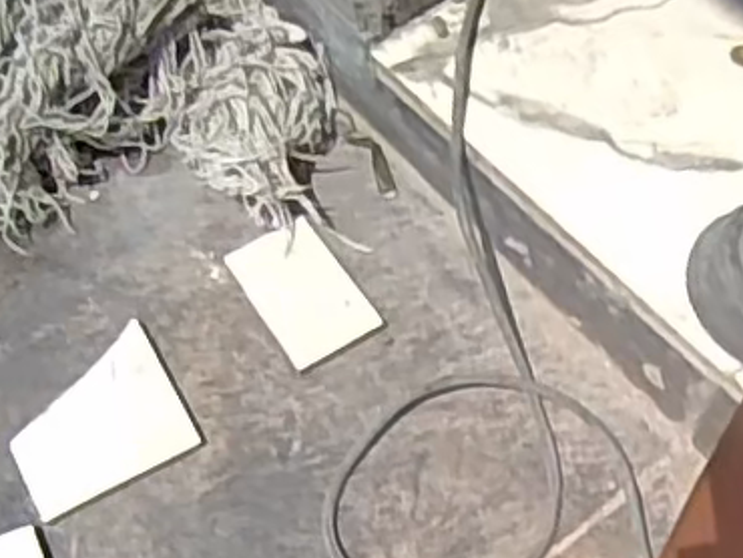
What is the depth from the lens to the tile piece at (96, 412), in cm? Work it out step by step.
Edge pixels: (14, 463), (174, 381)
Real size across the line of sight: about 10.2 cm
Apparent size = sqrt((174 - 14)^2 + (463 - 381)^2) = 180 px
Focal length: about 1160 px
Distance from the camera = focal length * real size / apparent size = 1160 * 10.2 / 180 = 65.7 cm
